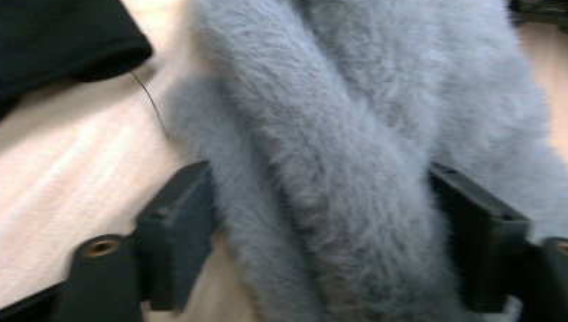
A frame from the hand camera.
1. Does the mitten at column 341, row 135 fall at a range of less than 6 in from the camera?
yes
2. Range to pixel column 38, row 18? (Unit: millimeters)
100 mm
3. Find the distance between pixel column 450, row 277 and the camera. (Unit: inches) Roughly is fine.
3 in
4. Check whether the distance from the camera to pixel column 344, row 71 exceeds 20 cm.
no
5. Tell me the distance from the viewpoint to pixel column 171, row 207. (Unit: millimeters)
69 mm
